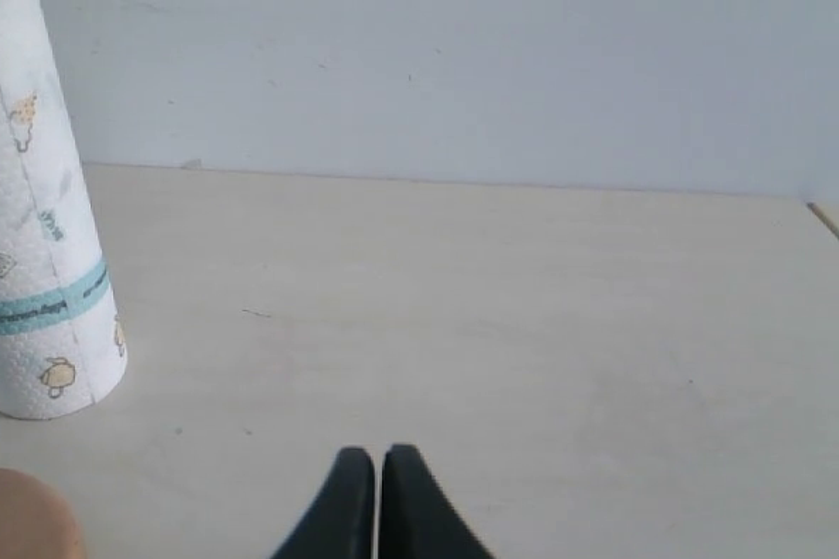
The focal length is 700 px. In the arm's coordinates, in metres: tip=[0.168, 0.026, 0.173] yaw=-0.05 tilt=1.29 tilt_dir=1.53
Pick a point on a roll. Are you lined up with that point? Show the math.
Roll: pixel (26, 212)
Spot straight below the gripper: below the picture
Offset right in the picture ≈ -0.175 m
Offset up in the picture ≈ 0.229 m
Picture right, in the arm's axes = (cos(yaw), sin(yaw)) = (cos(-0.05), sin(-0.05)) = (0.999, -0.050)
Picture up, in the arm's axes = (-sin(yaw), cos(yaw)) = (0.050, 0.999)
Move = offset right × picture right + offset up × picture up = -0.175 × (0.999, -0.050) + 0.229 × (0.050, 0.999) = (-0.163, 0.238) m
New position = tip + move = (0.168, 0.026) + (-0.163, 0.238) = (0.005, 0.264) m
Length of the move = √((-0.163)² + 0.238²) = 0.288 m
Lined up (within 0.02 m)? 0.288 ≥ 0.02, so no
